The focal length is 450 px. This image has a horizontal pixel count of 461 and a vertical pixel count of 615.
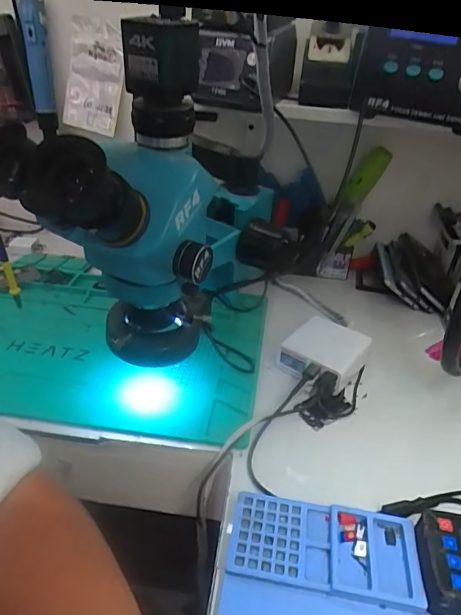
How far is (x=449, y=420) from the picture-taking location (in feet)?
1.685

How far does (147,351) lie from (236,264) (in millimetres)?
149

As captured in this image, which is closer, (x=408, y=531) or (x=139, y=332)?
(x=408, y=531)

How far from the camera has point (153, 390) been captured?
52.9 centimetres

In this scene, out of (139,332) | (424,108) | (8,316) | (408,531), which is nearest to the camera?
(408,531)

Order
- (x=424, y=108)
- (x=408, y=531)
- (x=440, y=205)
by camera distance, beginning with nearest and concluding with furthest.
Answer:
(x=408, y=531) → (x=424, y=108) → (x=440, y=205)

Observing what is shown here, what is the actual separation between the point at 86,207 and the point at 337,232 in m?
0.518

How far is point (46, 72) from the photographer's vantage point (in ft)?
2.582

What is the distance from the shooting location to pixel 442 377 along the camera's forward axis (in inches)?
23.09

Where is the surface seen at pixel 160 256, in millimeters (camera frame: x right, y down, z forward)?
(-55, -40, 360)

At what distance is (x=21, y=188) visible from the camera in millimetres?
297

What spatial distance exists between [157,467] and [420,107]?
0.490 m

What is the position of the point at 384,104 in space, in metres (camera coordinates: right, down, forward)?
(0.176, -0.232, 0.517)

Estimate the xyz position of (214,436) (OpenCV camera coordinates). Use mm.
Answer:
(-16, 135, 474)

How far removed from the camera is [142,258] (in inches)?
13.44

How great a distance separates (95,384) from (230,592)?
10.96 inches

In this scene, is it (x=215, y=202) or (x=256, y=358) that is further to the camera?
(x=256, y=358)

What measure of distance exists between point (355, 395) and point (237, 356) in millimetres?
152

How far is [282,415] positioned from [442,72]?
406 millimetres

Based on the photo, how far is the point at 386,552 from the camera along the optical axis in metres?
0.370

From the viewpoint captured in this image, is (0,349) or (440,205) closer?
(0,349)

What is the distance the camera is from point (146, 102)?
1.238 feet

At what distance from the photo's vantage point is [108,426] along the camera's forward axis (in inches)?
19.14
